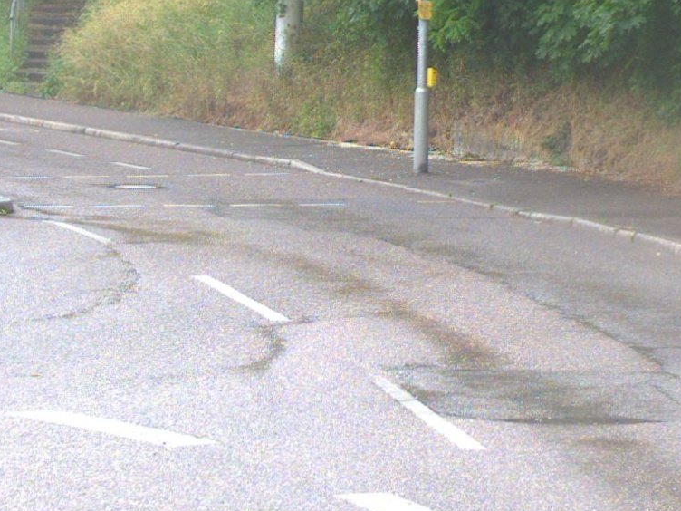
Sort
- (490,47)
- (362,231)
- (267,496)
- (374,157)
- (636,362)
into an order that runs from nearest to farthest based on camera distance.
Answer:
(267,496) < (636,362) < (362,231) < (374,157) < (490,47)

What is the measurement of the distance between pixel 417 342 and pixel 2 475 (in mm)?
5626

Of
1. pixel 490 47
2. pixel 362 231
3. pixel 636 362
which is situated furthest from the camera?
pixel 490 47

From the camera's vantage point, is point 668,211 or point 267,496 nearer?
point 267,496

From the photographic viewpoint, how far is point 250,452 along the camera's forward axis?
12.8 m

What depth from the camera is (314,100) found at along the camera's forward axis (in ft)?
135

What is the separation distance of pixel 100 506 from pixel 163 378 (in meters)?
4.37

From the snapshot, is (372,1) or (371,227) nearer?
(371,227)

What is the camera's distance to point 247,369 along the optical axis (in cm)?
1625

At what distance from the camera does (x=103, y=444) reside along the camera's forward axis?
42.9 feet

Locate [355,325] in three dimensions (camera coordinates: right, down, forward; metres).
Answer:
(0.09, 0.42, 18.51)

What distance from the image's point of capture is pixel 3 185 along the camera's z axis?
3173 cm

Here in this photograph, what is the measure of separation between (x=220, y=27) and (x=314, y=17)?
2.48 m

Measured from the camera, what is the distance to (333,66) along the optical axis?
41.1 metres

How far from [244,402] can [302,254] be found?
9.13 m

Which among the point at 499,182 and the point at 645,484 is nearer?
the point at 645,484

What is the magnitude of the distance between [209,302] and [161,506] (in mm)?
8765

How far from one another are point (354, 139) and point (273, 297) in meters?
18.2

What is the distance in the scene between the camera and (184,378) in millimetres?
15721

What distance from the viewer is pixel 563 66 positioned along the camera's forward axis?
118 feet

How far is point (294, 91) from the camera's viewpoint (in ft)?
136

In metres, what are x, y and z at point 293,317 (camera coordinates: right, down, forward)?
(-0.29, 0.38, 19.02)

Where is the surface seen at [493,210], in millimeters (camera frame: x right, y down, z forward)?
(1461, -424, 29776)
